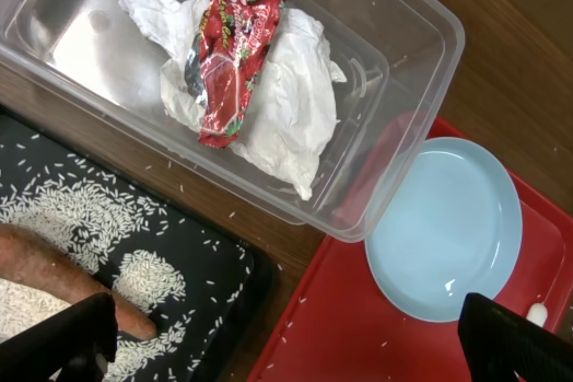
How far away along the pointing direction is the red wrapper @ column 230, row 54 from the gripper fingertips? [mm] About 223 mm
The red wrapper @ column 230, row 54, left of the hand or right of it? Left
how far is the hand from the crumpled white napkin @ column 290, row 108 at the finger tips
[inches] About 9 in
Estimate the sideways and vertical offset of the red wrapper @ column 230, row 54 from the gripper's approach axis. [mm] 47 mm to the left and 43 mm up
